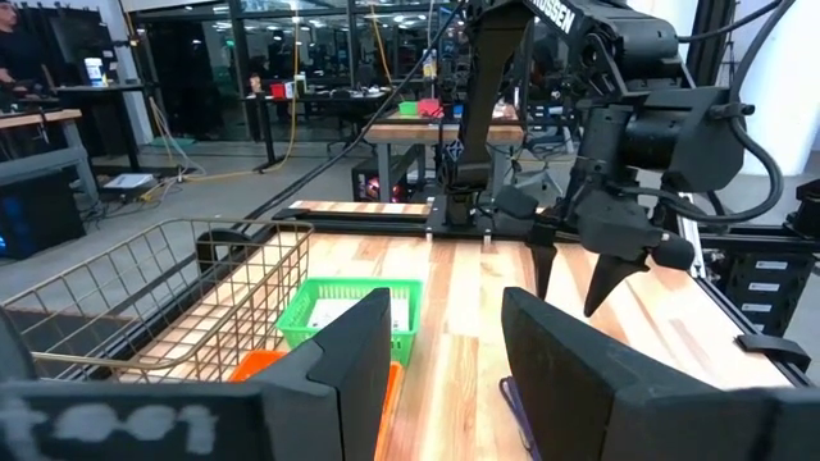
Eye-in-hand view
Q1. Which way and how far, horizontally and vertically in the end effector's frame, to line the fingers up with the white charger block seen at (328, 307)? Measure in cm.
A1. left 11.5 centimetres, down 20.3 centimetres

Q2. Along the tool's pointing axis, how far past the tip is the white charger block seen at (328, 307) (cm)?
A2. 35.3 centimetres

